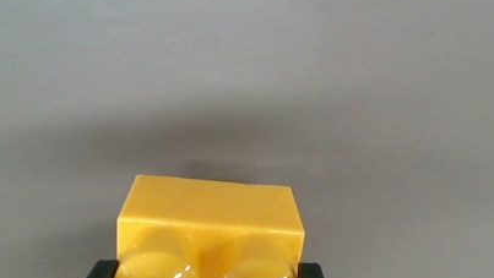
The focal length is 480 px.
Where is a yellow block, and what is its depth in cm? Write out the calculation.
Location: (205, 241)
Edges: (118, 249), (299, 260)
Size in the image = √((299 - 118)² + (260 - 249)²) = 181 px
Physical size ≈ 6.1 cm
Depth = focal length · physical size / size in the image = 480 · 6.1 / 181 = 16.2 cm
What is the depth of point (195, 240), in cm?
15.7
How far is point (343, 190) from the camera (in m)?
0.281
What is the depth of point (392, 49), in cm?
27.1
